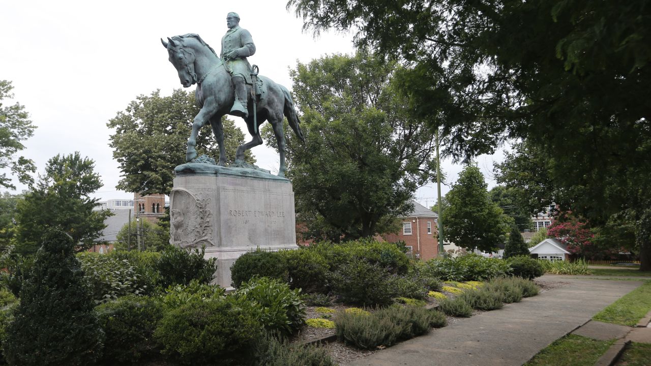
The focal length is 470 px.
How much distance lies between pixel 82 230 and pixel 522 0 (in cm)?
4083

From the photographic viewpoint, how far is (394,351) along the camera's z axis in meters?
7.32

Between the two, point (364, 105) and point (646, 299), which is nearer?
point (646, 299)

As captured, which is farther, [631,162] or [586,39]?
[631,162]

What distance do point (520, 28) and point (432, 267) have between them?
12.9 m

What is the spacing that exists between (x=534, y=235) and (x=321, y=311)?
202ft

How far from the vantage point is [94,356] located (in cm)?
541

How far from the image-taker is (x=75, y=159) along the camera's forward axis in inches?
1764

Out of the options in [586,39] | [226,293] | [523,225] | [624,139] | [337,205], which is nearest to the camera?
[586,39]

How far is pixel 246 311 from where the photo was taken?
20.6 feet

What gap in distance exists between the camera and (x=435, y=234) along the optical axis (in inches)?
1081

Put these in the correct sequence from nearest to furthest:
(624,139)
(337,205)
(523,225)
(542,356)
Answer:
1. (624,139)
2. (542,356)
3. (337,205)
4. (523,225)

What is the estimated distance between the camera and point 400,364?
6.53 metres

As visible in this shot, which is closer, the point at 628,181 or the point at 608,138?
the point at 608,138

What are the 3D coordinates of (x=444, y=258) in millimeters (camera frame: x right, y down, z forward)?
(4820, 3052, 18984)

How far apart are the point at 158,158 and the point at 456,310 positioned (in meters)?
23.4

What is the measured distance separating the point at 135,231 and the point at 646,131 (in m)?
45.3

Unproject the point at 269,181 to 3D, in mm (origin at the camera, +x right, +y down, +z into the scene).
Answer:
(-1507, -34, 12594)

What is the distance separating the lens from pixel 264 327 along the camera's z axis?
6.93 meters

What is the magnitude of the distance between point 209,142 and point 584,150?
27861mm

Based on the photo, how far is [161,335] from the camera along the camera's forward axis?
18.9 ft

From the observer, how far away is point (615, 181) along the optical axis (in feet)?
22.7

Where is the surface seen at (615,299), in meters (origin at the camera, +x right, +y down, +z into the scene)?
(8.93, 3.59, 14.45)
